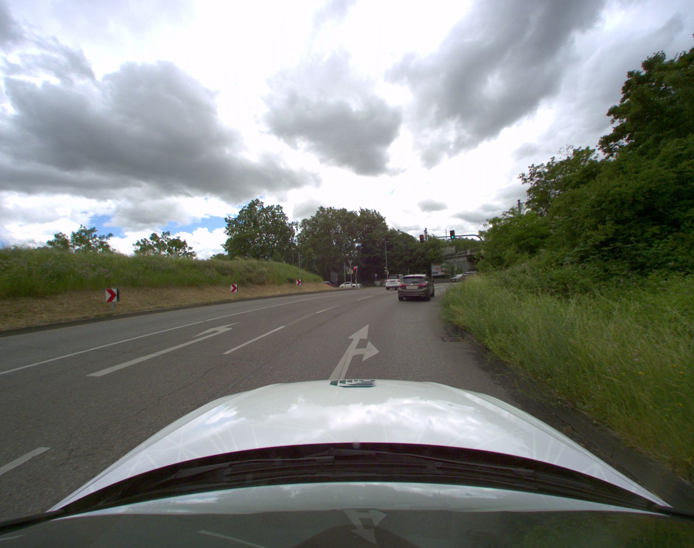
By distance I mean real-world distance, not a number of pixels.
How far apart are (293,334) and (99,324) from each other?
6.95 m

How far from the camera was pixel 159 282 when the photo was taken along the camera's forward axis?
15817 millimetres

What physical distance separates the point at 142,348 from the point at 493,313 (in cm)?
718

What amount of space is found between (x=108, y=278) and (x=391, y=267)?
53.3m

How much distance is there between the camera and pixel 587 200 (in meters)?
9.88

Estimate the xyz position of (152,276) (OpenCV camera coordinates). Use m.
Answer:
(-11.16, 0.12, 16.03)

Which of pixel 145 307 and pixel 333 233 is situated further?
pixel 333 233

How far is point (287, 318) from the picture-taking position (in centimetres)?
1008

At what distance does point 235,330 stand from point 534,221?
79.9 ft

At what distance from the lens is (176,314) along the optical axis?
1129 cm

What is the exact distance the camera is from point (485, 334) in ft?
16.3

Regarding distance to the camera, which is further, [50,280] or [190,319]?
[50,280]

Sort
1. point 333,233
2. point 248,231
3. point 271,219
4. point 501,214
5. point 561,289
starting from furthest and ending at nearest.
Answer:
1. point 333,233
2. point 271,219
3. point 248,231
4. point 501,214
5. point 561,289

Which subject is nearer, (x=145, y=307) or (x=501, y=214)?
(x=145, y=307)

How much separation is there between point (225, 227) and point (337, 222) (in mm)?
27016

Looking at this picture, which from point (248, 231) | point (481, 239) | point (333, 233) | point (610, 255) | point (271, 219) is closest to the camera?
point (610, 255)

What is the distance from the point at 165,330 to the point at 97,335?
153 cm

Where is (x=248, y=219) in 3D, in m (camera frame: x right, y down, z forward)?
(-18.70, -10.14, 52.55)

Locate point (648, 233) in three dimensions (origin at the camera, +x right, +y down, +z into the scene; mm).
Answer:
(9410, -1240, 8571)

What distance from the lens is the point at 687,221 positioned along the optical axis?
7865 mm

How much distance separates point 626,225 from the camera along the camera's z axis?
8967mm

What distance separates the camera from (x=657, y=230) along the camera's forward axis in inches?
332

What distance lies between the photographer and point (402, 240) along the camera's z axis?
207 ft
